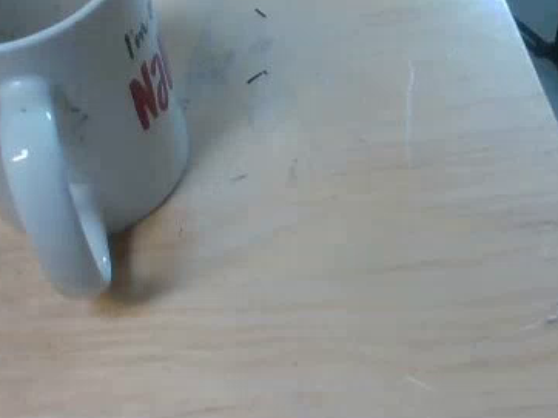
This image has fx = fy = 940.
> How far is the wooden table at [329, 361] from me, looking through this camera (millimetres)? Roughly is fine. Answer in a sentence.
Its depth is about 312mm.
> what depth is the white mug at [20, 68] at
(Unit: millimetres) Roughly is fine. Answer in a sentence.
That's 282mm.
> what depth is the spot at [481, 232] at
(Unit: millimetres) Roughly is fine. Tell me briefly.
Roughly 337mm from the viewpoint.
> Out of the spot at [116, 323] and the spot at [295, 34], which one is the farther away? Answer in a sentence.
The spot at [295, 34] is the more distant one.
